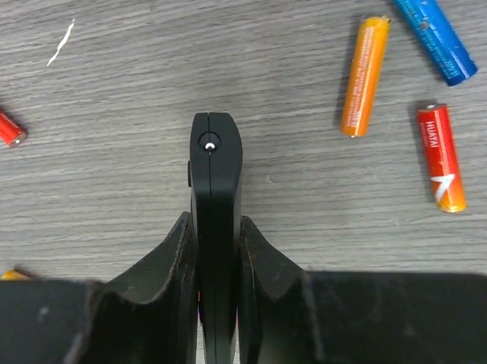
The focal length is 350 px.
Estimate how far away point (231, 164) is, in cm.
8.8
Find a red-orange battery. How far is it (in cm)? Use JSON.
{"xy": [434, 122], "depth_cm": 12.5}
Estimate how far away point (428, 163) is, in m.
0.134
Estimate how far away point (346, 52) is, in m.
0.133
